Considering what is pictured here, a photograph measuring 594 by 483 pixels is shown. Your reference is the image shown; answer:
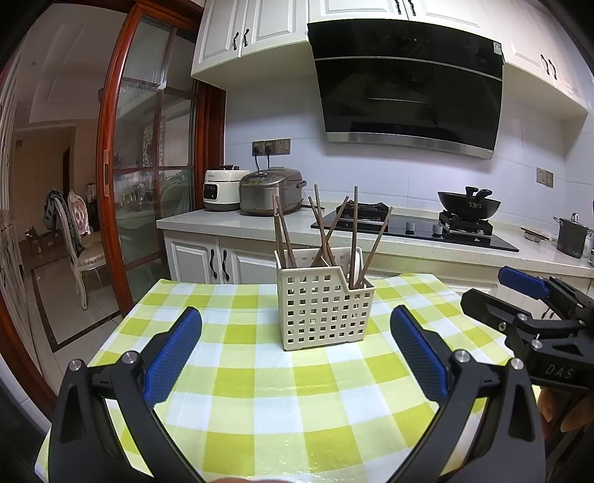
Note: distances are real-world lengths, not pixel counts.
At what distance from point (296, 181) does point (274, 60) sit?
693 millimetres

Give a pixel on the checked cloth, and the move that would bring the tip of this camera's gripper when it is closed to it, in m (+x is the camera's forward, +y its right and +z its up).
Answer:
(260,390), offset (0.134, -0.049, -0.164)

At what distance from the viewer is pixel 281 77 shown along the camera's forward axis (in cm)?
114.6

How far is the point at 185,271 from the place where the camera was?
103.3cm

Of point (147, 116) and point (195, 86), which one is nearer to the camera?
point (147, 116)

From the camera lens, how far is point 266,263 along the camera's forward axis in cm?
84.0

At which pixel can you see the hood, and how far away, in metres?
[405,93], 0.782 metres

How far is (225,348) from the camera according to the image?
344mm

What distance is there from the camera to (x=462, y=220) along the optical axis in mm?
729

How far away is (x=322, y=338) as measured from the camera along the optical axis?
1.148 ft

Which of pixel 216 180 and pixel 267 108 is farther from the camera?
pixel 267 108

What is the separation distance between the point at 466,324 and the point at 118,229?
1397 mm

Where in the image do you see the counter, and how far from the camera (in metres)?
[230,223], 0.884 metres

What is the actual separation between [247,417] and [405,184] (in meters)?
1.21

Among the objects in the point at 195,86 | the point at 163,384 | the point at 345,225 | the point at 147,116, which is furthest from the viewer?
the point at 195,86

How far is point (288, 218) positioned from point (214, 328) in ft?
2.14

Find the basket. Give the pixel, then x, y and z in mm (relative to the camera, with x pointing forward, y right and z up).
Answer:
[326, 305], at (328, 44, -90)

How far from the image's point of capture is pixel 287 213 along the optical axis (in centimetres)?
108.8

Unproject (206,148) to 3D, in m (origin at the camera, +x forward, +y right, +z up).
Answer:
(1.387, -0.610, 0.655)

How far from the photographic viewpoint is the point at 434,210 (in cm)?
107.2

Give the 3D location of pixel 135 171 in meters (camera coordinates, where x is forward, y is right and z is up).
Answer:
(0.956, -0.855, 0.392)
